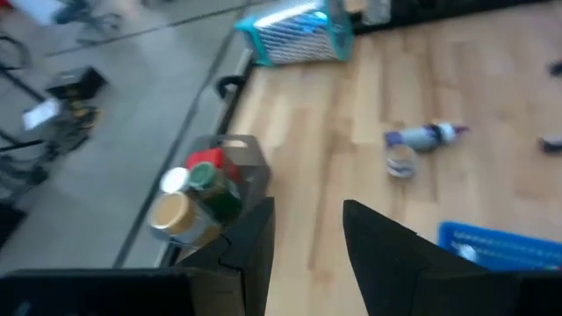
The fingertips would draw level with the blue basket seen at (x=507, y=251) after a forward move of 154 mm.
To bring the tool in line with the blue basket, nudge it right.
In the wrist view, the vertical jog that puts the tool tip in line with the blue basket is 138 mm down.
